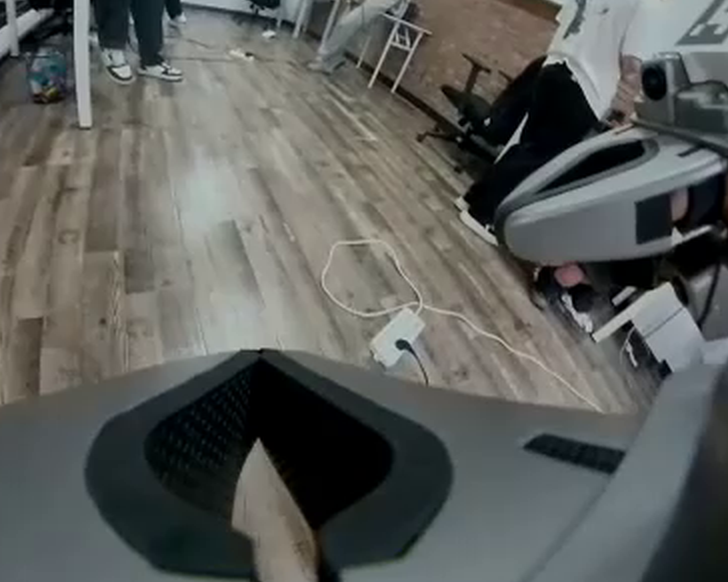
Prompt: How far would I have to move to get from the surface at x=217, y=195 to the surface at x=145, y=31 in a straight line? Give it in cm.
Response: Best guess: 121.1 cm.

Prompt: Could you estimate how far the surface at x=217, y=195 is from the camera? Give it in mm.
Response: I'd say 955 mm.

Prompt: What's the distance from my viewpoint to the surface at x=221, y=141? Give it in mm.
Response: I'd say 1138 mm.

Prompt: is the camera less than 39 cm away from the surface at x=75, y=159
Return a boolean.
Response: false

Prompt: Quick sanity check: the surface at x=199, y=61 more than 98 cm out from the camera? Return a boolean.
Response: true

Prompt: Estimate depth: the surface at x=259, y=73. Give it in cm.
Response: That's 184.0 cm.

